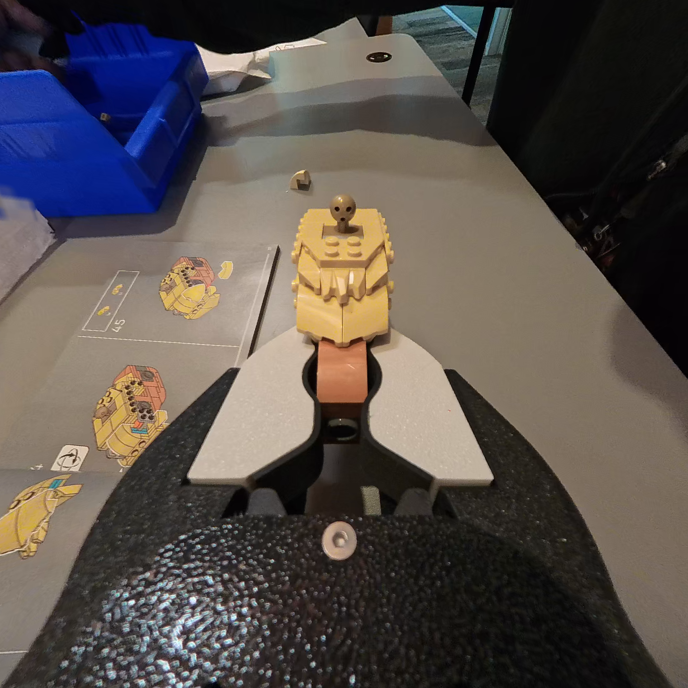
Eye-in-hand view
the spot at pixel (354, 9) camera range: 25.6 cm
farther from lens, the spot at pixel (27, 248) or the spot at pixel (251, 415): the spot at pixel (27, 248)
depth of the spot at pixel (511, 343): 18.3 cm
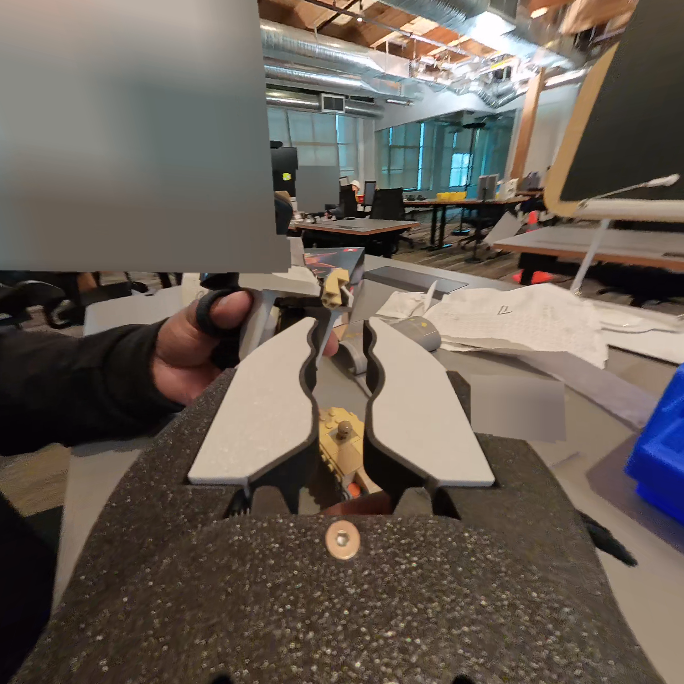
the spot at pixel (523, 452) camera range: 7.0 cm
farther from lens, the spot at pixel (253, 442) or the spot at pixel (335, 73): the spot at pixel (335, 73)
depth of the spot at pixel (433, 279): 68.5 cm
